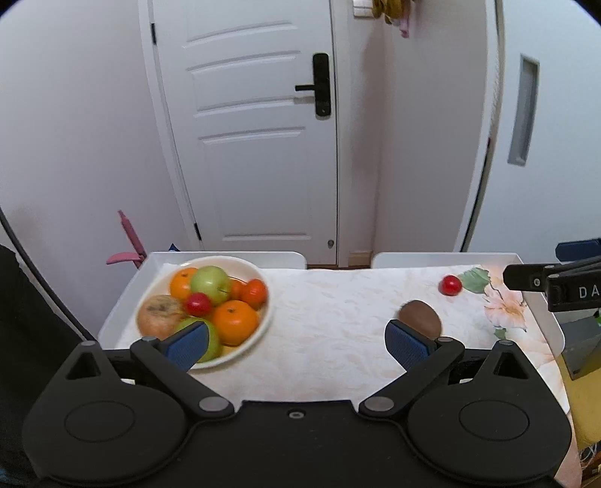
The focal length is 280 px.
Between the spot at pixel (261, 179) and the spot at pixel (425, 321), the nearer to the camera turns out to be the spot at pixel (425, 321).
Along the camera's viewing axis, the spot at pixel (301, 241) is 1513 millimeters out.
Looking through the camera, the spot at pixel (257, 315) is about 342 millimeters away.
The scene depth at the spot at pixel (109, 187) is 847 millimeters.
